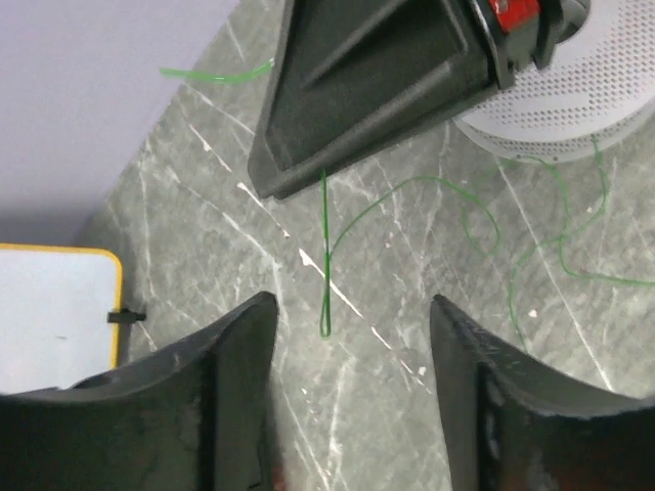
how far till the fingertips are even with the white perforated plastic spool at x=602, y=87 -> 20.2 centimeters more.
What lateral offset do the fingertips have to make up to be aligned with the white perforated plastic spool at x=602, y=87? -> 16.6 centimeters right to line up with the white perforated plastic spool at x=602, y=87.
